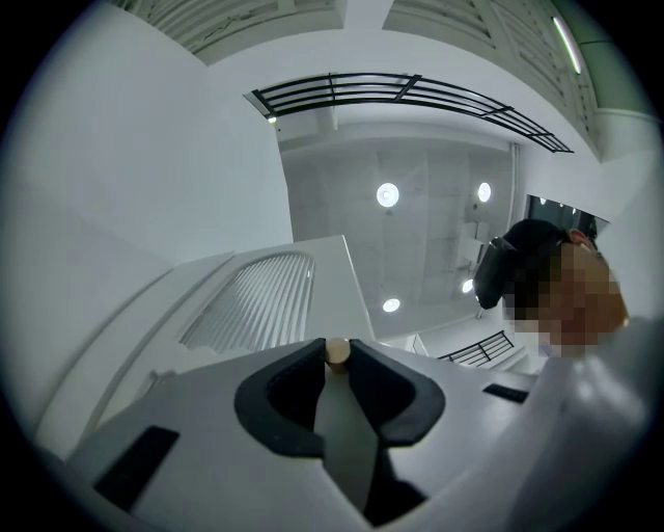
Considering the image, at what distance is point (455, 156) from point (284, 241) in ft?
18.15

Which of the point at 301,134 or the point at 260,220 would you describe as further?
the point at 301,134

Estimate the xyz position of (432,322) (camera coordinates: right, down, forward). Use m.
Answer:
(3.764, 2.228, 5.265)

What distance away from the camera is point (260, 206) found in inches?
43.84

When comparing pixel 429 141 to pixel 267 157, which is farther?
pixel 429 141

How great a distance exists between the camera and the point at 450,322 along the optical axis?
16.551 ft

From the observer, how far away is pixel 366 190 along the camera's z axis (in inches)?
163.79

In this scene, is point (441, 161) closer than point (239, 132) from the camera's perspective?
No

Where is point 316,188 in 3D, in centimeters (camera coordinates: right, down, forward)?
(-48.4, -216.8, 420.7)

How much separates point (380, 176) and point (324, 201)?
5.712 ft

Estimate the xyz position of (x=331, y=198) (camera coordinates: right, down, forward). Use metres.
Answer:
(-0.071, -1.893, 4.328)

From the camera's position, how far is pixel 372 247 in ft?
16.09

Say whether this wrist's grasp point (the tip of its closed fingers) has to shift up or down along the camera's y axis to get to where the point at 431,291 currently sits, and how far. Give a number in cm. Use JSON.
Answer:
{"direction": "down", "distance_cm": 98.6}

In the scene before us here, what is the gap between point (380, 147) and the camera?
3561 mm

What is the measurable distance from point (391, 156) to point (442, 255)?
11.917 ft

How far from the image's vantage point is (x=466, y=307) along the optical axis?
5201 mm

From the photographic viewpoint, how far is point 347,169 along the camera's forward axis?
391.6cm

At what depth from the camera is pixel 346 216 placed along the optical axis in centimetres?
453.8

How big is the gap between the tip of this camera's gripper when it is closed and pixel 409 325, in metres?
6.47

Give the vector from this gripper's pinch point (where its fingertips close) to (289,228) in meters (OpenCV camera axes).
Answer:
(-0.535, -0.493, 1.712)

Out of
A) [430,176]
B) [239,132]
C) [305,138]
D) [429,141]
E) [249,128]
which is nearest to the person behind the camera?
[239,132]

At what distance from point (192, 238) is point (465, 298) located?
794.5 centimetres

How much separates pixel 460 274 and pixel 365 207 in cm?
447.0

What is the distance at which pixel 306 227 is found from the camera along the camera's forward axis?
472.0 cm

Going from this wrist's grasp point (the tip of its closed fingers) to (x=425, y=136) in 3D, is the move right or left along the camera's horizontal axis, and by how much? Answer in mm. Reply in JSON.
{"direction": "right", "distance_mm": 1933}

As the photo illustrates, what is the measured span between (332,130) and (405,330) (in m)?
6.44

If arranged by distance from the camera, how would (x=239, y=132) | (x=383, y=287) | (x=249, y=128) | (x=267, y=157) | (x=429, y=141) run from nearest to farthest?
(x=239, y=132)
(x=249, y=128)
(x=267, y=157)
(x=429, y=141)
(x=383, y=287)
